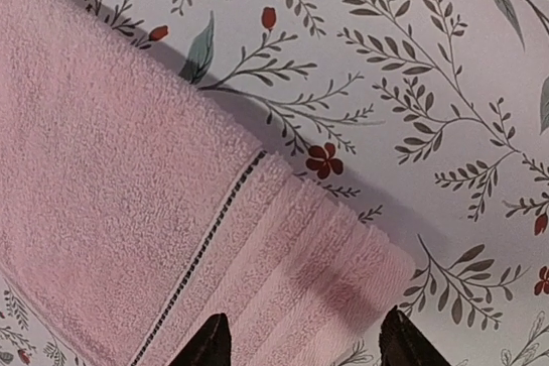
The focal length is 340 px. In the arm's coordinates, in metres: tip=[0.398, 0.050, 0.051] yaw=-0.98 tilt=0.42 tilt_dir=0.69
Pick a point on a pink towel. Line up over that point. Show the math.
Pink towel: pixel (137, 216)
Going straight down, the gripper lands at: (310, 278)
Error right in the image ≈ -0.078 m
Error up in the image ≈ 0.024 m
Image right, in the arm's axes = (cos(yaw), sin(yaw)) = (cos(-0.98), sin(-0.98)) = (0.557, -0.830)
Image up, in the arm's axes = (-sin(yaw), cos(yaw)) = (0.830, 0.557)
Move = error right × image right + error up × image up = -0.078 × (0.557, -0.830) + 0.024 × (0.830, 0.557) = (-0.024, 0.078) m
Target = tip + move = (0.398, 0.050) + (-0.024, 0.078) = (0.374, 0.128) m
Distance to move = √((-0.024)² + 0.078²) = 0.082 m
Lined up before moving (within 0.02 m)? 0.082 ≥ 0.02, so no
